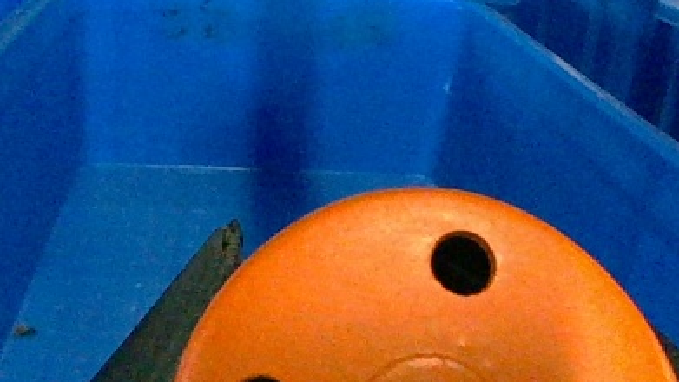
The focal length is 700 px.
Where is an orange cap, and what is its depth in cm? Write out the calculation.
Pixel: (421, 339)
Edge pixels: (191, 340), (655, 340)
Apparent size = 655 - 191 = 464 px
Actual size ~ 4.3 cm
Depth = focal length * actual size / apparent size = 700 * 4.3 / 464 = 6.5 cm
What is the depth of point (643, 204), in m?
0.313
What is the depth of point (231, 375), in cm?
6.3
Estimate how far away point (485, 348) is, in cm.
6.1
